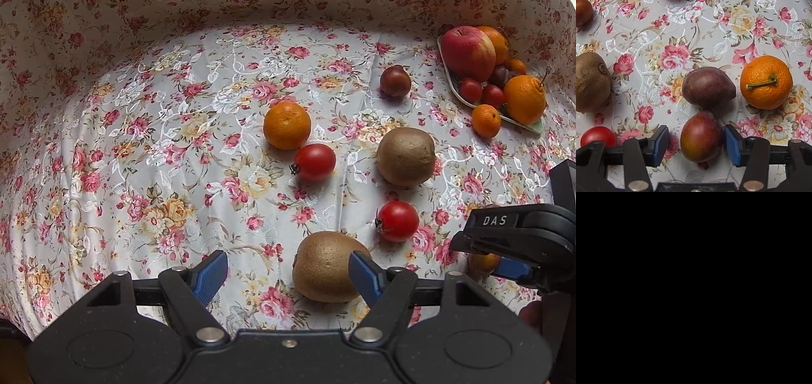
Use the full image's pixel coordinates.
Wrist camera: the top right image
I'd like the distance from the camera to the mandarin seen at [766, 82]. Round it. -> 13 centimetres.
I'd like the distance from the camera to the tabletop seen at [718, 23]. Round it. -> 18 centimetres.
I'd like the distance from the camera to the point at [768, 66]. Round it. -> 14 centimetres.
I'd like the distance from the camera to the point at [800, 32]. Round it. -> 17 centimetres.
I'd like the distance from the camera to the reddish plum seen at [701, 137]. Round it. -> 12 centimetres.
